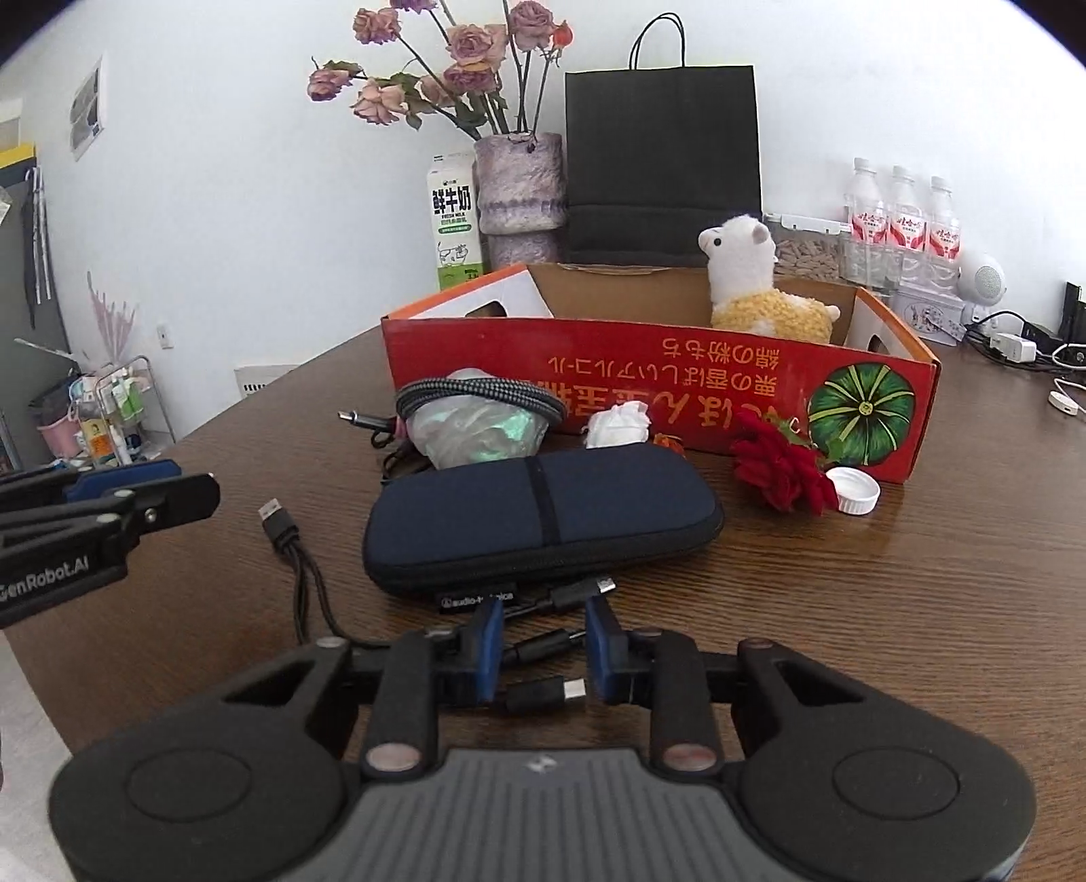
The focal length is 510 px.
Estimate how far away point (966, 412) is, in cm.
30.3
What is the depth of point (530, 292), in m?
0.470
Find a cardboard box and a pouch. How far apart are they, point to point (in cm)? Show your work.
Cardboard box: pixel (601, 335), depth ≈ 25.4 cm
Pouch: pixel (567, 513), depth ≈ 18.5 cm
Difference across the image ≈ 9.2 cm
Depth difference = 25.4 − 18.5 = 6.9 cm
Total distance = √(difference across the image² + depth difference²) = √(9.2² + 6.9²) = 11.5 cm
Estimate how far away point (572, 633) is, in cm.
16.7
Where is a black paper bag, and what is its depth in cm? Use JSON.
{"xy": [662, 145], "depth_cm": 51.4}
